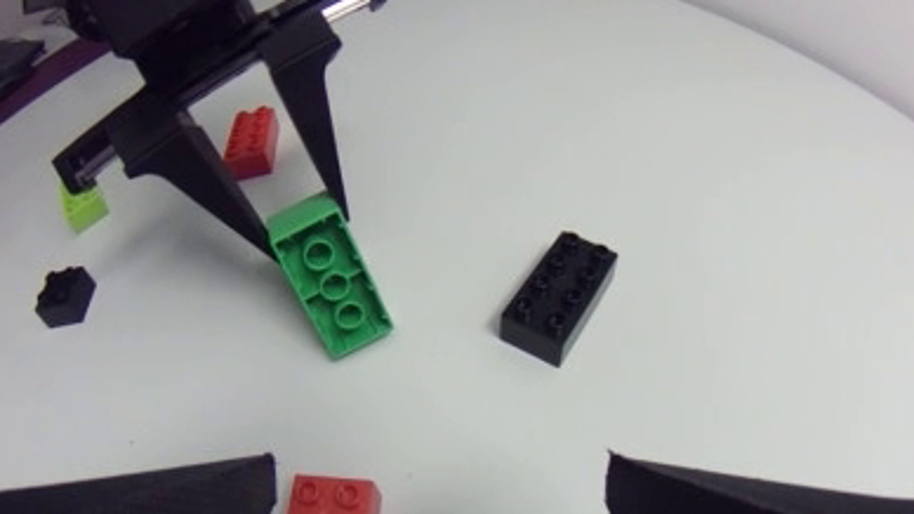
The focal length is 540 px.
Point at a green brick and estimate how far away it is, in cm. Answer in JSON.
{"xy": [314, 248], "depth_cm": 22.0}
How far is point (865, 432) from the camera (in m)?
0.201
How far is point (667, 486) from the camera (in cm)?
8.6
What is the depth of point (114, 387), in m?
0.247
